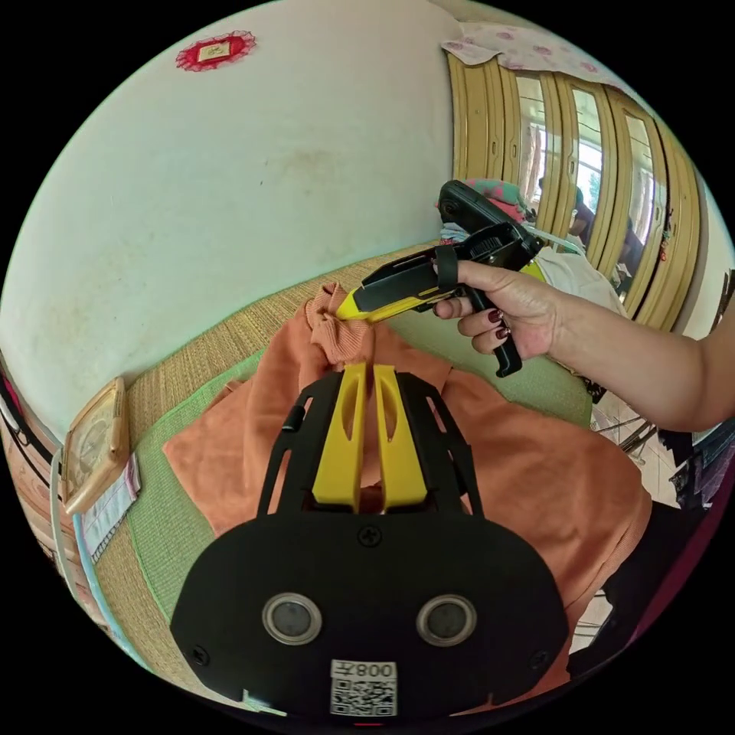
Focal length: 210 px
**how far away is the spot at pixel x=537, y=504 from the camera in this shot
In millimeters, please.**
Somewhere near 230 mm.

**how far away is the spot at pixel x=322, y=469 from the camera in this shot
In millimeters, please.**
Somewhere near 69 mm.

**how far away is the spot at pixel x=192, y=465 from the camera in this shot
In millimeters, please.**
Somewhere near 286 mm.

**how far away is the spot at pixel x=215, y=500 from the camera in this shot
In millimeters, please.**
Somewhere near 254 mm.

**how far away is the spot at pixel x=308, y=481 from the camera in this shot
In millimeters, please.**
Somewhere near 65 mm.

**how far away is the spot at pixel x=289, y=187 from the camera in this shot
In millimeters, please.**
Somewhere near 540 mm.

